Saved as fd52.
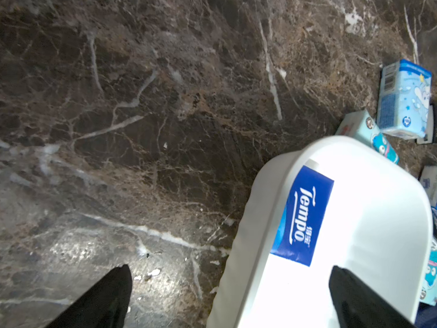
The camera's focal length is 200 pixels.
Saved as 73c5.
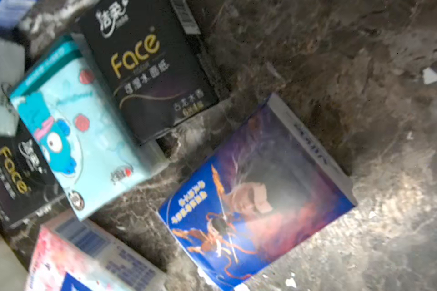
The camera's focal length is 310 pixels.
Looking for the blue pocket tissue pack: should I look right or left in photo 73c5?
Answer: left
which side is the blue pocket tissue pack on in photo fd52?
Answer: right
